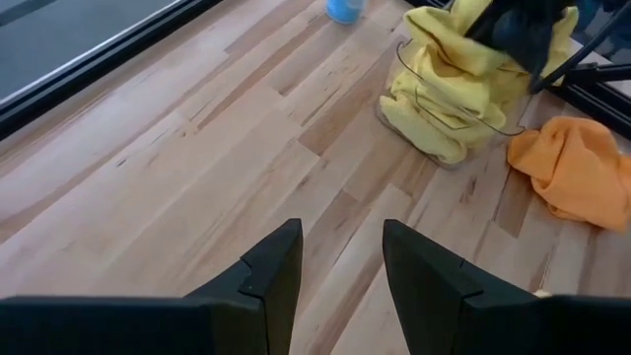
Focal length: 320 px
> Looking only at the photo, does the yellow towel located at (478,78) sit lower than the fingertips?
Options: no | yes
no
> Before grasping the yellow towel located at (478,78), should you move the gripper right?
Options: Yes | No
Yes
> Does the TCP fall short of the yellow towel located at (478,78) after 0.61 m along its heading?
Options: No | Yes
No
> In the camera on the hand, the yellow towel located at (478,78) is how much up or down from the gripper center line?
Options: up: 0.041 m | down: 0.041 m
up: 0.041 m
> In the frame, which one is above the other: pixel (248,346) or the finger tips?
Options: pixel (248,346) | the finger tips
the finger tips
